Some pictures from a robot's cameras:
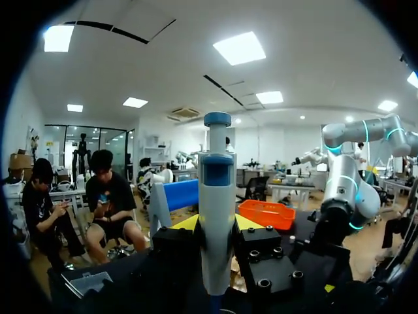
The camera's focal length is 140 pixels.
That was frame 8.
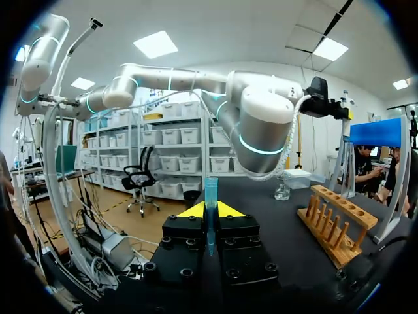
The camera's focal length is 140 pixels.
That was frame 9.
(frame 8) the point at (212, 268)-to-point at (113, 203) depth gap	91 centimeters
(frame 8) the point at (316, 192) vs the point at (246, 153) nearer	the point at (316, 192)
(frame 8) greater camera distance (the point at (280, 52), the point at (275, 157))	the point at (275, 157)
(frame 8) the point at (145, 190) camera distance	203 centimeters
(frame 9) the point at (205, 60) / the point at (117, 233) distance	299 centimeters
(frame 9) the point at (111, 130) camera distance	253 centimeters
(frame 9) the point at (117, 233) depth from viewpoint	71 centimeters
